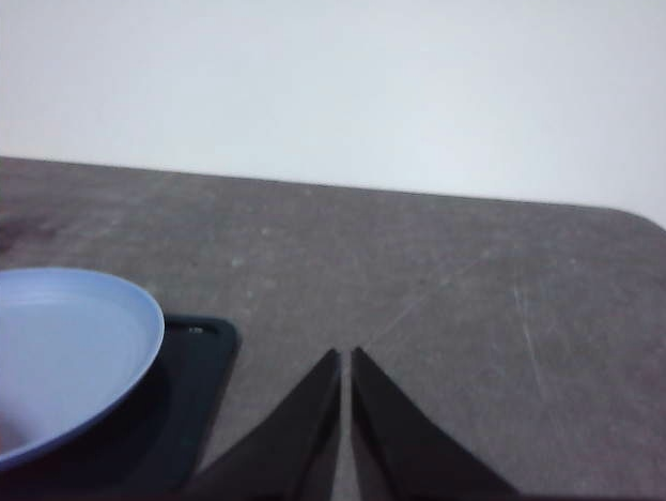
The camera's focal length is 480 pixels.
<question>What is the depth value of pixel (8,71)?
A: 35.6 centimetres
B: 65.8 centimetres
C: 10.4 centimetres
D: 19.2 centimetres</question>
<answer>B</answer>
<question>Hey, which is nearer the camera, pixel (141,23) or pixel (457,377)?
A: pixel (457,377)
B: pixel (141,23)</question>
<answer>A</answer>
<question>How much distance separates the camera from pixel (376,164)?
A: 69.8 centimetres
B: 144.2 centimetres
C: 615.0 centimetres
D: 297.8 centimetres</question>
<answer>A</answer>
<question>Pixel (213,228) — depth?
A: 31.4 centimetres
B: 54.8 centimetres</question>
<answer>B</answer>
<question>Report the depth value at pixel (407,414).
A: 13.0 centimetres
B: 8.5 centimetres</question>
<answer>B</answer>
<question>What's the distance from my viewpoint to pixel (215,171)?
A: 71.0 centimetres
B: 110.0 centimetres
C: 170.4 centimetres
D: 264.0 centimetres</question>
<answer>A</answer>
